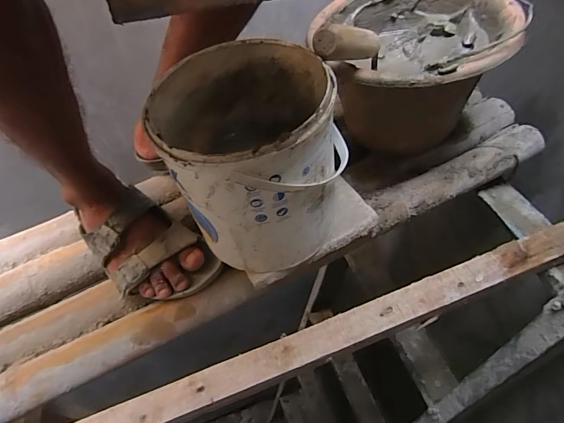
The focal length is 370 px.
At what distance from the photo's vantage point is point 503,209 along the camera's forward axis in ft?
1.825

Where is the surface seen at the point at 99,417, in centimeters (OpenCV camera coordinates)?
(-20.7, 23.4, 42.4)

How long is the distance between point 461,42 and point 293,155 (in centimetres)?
36.5

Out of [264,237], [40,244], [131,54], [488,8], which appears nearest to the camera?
[264,237]

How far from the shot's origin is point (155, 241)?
0.471 m

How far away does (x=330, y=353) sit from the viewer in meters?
0.436

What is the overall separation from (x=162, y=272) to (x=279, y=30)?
25.46 inches

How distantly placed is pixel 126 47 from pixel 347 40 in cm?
58.5

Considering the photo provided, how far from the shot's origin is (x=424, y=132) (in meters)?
0.528

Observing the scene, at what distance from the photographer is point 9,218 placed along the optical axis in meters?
0.969

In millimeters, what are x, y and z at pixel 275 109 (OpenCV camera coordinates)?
(-8, -124, 457)

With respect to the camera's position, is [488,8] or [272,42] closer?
[272,42]

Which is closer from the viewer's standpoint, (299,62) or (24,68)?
(24,68)

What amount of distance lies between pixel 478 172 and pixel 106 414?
0.567 meters

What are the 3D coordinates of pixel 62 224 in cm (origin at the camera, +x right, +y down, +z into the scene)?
(-33.1, 1.9, 56.4)

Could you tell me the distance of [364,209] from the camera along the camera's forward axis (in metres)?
0.483

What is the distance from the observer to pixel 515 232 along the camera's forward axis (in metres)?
0.526

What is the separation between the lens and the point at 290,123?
0.458 m

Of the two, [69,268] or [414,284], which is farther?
[69,268]

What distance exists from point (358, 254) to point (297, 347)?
56.1cm

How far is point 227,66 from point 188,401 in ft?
1.250

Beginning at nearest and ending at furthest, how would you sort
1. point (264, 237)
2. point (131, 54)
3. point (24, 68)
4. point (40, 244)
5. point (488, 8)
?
point (24, 68) < point (264, 237) < point (488, 8) < point (40, 244) < point (131, 54)

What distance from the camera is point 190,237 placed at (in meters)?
0.481
